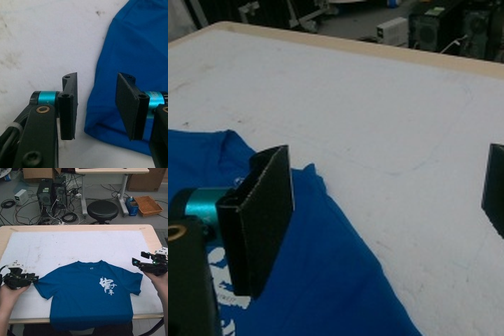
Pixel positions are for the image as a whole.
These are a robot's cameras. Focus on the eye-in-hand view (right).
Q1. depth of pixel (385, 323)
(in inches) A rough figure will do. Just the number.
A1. 7

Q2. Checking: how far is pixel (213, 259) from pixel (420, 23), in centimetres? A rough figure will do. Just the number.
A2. 158

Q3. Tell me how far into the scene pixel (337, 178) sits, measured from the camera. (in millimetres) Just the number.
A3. 283

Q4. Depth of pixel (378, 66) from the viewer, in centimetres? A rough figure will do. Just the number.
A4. 43

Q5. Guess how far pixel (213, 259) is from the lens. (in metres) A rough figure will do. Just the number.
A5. 0.24

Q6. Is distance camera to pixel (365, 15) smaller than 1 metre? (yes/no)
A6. No.

